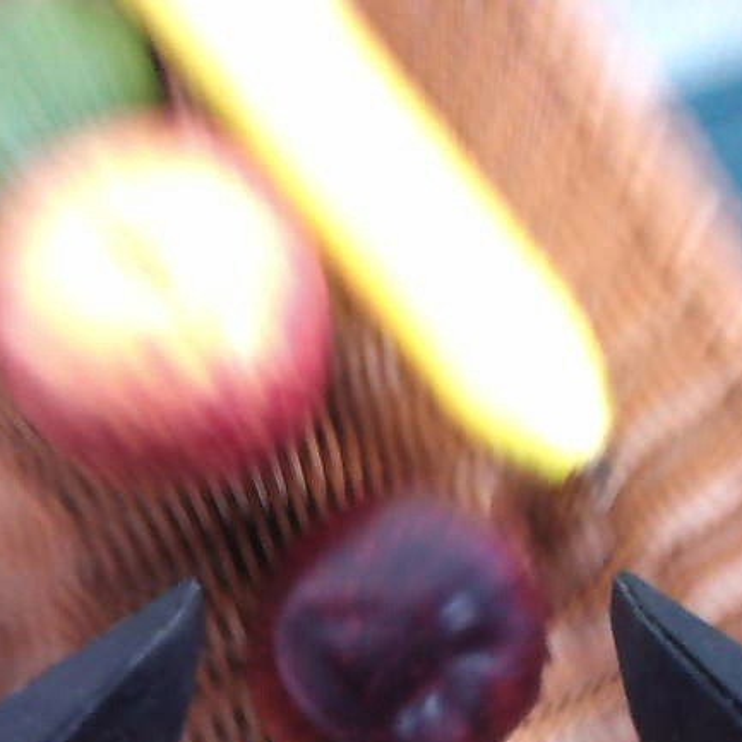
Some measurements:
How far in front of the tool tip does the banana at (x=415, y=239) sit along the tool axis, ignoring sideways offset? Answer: 8.5 cm
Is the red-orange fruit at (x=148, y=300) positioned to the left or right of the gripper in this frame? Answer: left
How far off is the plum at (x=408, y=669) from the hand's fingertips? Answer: 2.0 cm
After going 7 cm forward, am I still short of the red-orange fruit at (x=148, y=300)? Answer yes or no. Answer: no
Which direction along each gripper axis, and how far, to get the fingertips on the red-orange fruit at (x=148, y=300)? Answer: 5.1 cm to the left / 3.9 cm up / 4.3 cm forward
